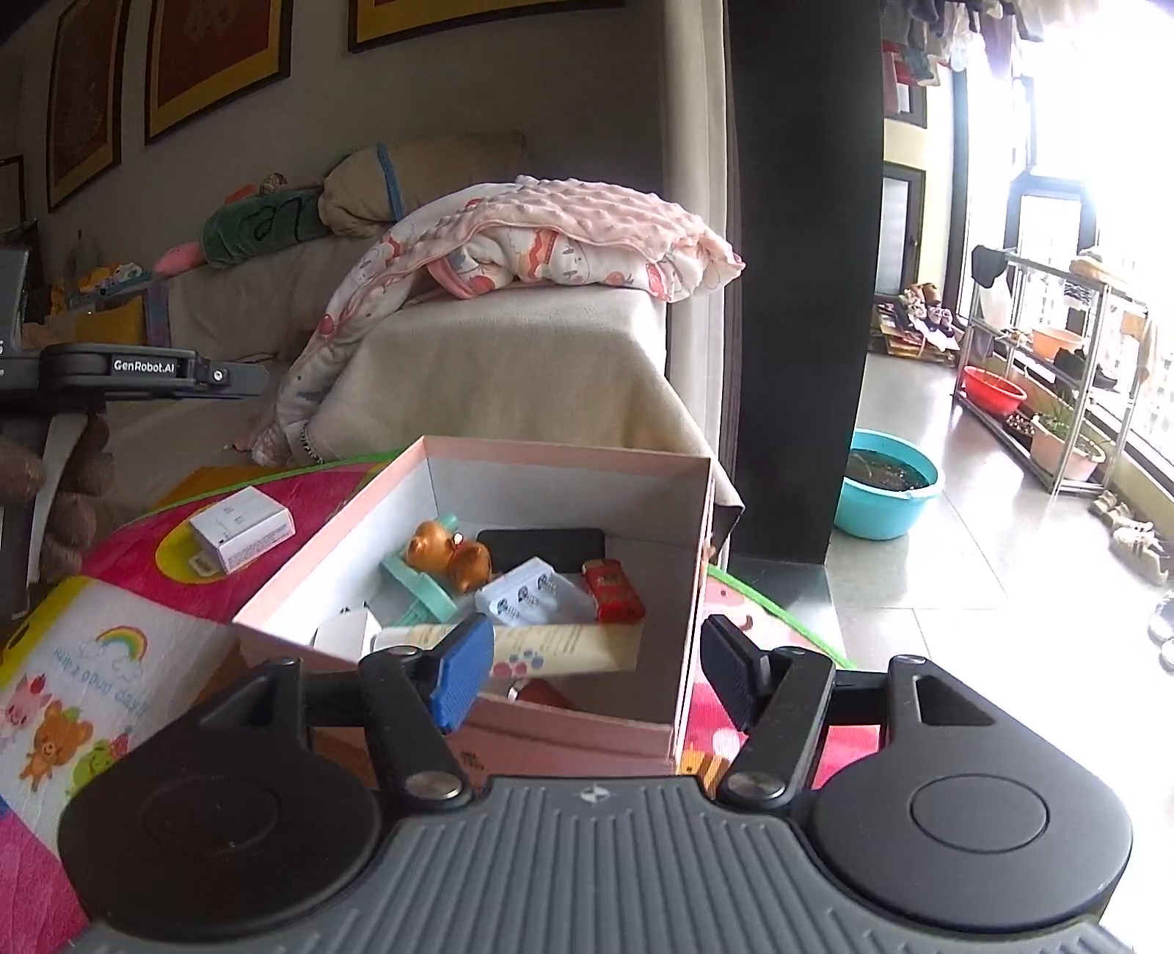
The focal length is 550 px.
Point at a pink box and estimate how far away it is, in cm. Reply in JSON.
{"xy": [513, 458], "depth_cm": 35.1}
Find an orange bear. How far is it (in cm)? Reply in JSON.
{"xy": [447, 561], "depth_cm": 30.8}
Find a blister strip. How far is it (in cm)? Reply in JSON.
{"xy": [531, 595], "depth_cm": 30.1}
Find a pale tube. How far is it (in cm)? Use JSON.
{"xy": [513, 646], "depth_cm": 23.6}
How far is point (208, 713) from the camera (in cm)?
6.4
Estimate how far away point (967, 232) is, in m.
2.526
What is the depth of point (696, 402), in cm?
73.7
